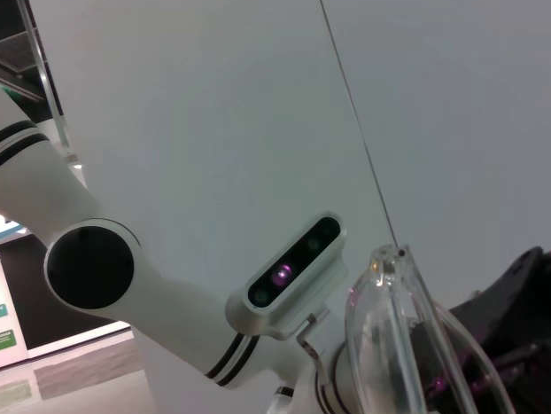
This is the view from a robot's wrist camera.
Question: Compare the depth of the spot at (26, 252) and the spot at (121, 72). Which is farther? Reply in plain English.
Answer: The spot at (26, 252) is deeper.

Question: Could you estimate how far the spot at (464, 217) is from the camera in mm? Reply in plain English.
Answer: Approximately 714 millimeters.

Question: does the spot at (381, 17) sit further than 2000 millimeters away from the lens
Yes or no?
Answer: No

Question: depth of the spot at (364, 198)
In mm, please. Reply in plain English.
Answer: 720 millimeters.

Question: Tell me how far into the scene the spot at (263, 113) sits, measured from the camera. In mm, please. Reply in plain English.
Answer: Close to 724 millimeters.

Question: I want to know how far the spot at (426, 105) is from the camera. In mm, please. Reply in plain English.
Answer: It's roughly 713 millimeters from the lens.

